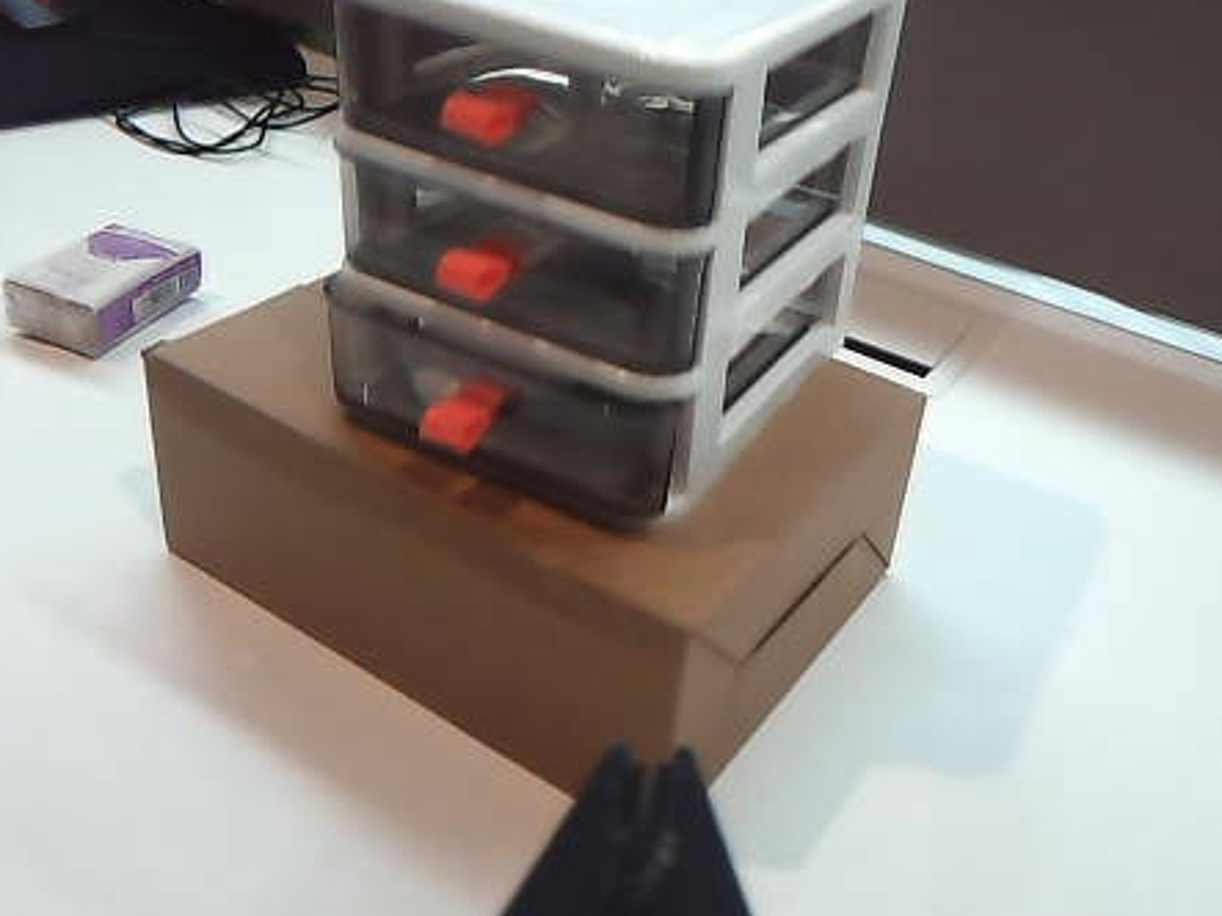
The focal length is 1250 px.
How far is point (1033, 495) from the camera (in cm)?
60.6
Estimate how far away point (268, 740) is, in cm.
42.0
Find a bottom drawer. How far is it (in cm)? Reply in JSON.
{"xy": [594, 453], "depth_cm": 38.4}
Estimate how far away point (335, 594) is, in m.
0.44
